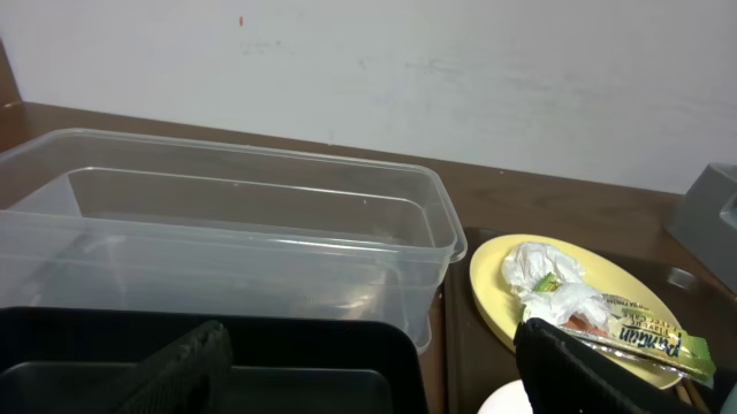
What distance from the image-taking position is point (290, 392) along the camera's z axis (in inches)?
9.84

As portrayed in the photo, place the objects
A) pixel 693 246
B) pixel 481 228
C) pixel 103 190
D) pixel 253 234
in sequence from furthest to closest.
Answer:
pixel 693 246 > pixel 481 228 > pixel 103 190 > pixel 253 234

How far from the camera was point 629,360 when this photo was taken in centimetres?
30.1

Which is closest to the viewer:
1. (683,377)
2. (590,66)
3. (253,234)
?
(253,234)

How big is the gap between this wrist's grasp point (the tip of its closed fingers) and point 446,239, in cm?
17.2

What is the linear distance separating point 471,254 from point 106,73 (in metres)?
0.606

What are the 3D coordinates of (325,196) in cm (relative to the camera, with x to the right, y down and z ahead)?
(-4.4, -1.2, 35.2)

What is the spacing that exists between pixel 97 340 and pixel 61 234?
0.077 m

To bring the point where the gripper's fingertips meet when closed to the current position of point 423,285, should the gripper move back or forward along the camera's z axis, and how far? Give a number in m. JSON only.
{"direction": "forward", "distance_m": 0.148}

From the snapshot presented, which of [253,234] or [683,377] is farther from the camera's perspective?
[683,377]

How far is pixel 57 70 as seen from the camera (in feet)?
1.886

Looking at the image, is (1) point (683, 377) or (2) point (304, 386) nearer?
(2) point (304, 386)

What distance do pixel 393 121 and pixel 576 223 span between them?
0.306m

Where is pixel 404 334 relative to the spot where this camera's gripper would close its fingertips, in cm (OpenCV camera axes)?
(2.3, 5.2, 16.0)

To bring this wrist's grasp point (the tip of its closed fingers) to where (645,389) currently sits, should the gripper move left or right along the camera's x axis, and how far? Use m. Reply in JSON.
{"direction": "right", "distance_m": 0.045}

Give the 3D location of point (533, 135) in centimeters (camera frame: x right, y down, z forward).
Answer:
(26.1, -11.8, 60.0)

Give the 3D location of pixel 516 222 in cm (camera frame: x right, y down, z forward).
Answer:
(18.9, 1.8, 48.7)

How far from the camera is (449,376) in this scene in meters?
0.275

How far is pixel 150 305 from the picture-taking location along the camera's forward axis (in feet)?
0.828

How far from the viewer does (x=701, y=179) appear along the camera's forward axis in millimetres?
488

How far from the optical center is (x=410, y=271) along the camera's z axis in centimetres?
23.5

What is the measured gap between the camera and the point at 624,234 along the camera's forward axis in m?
0.501

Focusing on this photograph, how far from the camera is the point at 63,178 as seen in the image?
0.313 m

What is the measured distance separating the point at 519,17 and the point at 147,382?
1.948ft

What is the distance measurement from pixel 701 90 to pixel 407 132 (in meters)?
0.446

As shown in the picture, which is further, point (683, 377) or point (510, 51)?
point (510, 51)

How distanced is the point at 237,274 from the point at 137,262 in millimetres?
62
